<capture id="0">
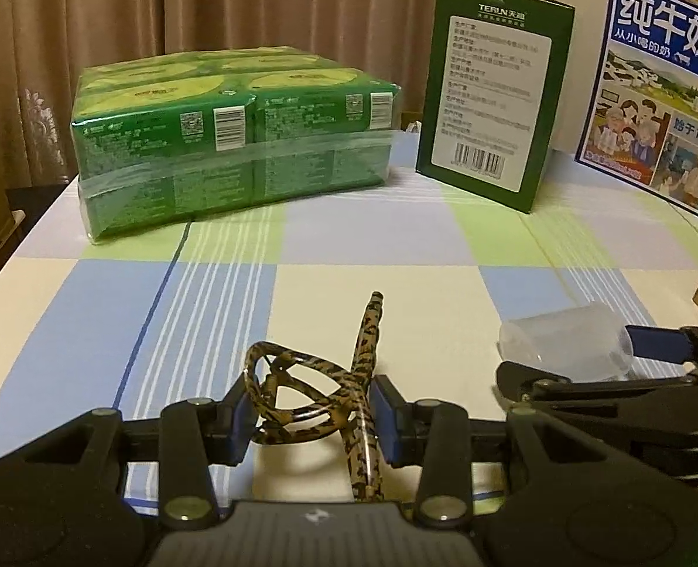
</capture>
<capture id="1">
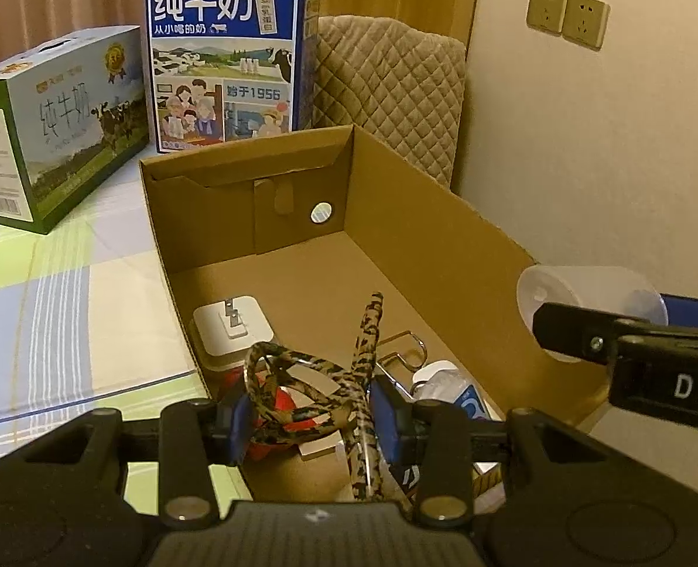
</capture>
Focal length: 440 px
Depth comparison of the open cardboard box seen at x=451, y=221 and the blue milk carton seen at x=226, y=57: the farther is the blue milk carton.
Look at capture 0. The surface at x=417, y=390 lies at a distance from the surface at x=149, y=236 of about 0.218 m.
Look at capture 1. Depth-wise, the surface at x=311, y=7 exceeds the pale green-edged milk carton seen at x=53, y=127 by 0.077 m.
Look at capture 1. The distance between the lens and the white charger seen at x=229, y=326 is 0.318 m.
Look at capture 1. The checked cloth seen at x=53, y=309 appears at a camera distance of 0.348 m.
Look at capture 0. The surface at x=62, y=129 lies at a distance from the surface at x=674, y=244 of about 1.558 m.
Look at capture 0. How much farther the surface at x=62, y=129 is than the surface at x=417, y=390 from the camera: 0.914 m.
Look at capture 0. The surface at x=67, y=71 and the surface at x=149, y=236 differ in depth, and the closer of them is the surface at x=149, y=236.
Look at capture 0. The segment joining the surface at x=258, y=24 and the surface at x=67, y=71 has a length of 0.625 m.
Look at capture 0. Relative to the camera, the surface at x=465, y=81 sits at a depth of 0.350 m.
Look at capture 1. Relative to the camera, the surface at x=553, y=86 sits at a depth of 0.672 m.
